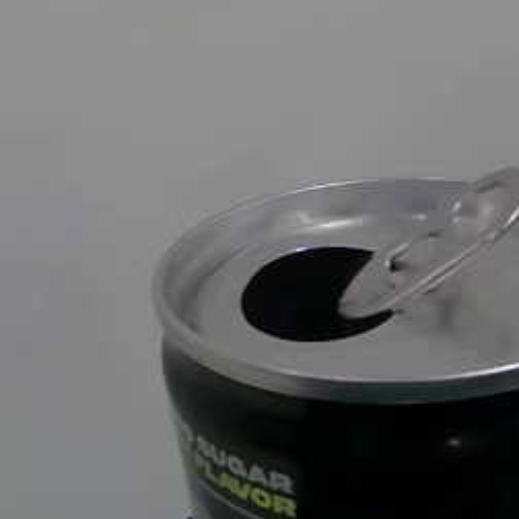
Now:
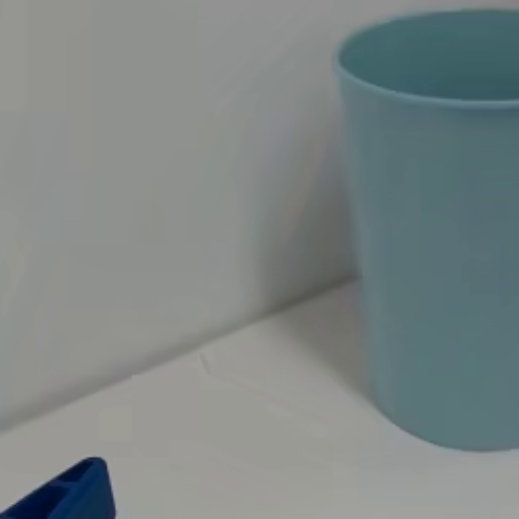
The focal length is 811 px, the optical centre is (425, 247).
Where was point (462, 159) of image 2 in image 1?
out of view
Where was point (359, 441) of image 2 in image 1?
out of view
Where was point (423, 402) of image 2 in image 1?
out of view
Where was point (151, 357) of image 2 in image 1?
out of view
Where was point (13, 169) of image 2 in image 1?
out of view
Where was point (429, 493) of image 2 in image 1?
out of view
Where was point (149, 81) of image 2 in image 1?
out of view
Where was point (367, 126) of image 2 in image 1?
out of view
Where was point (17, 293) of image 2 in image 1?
out of view
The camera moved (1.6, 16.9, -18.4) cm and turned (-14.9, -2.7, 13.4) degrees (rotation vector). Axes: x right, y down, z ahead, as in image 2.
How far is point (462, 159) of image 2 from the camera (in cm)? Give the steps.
Same point in image 1: out of view, so can't triangulate
Depth by eye ≈ 38.0 cm
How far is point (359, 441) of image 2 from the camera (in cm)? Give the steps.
Same point in image 1: out of view, so can't triangulate
Depth by eye ≈ 49.6 cm
